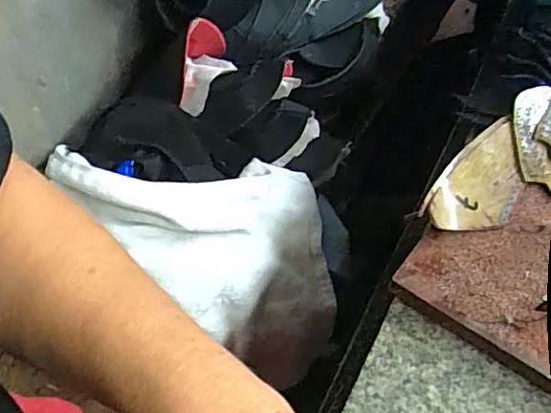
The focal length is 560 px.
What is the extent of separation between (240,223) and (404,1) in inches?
24.66

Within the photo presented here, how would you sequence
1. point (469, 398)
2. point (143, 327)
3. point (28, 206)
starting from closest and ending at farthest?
point (143, 327) < point (28, 206) < point (469, 398)

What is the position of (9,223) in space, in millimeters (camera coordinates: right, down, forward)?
(-123, 8, 260)

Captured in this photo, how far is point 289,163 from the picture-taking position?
0.703m

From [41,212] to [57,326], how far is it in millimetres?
59

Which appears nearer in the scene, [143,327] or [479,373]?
[143,327]

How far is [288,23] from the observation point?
0.826 meters

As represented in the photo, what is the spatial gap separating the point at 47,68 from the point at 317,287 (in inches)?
16.99

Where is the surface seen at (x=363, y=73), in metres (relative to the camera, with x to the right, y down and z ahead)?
(0.125, -0.188, 0.798)

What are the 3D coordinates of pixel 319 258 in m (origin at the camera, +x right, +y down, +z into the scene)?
(0.051, 0.061, 0.657)

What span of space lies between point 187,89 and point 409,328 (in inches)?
16.88

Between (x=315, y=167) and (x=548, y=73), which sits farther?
(x=315, y=167)

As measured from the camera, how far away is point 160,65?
75.2 centimetres

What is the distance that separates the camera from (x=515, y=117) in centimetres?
46.1

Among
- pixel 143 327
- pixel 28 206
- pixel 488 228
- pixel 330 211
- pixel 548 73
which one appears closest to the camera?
pixel 143 327

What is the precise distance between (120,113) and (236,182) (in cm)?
18.3

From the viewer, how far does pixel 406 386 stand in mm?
383

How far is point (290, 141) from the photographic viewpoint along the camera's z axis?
0.694 metres

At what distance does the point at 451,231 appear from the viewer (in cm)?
41.5

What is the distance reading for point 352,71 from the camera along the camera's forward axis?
0.782 m

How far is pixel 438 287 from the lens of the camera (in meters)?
0.396

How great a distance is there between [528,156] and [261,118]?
1.121ft

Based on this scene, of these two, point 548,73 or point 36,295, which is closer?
point 36,295
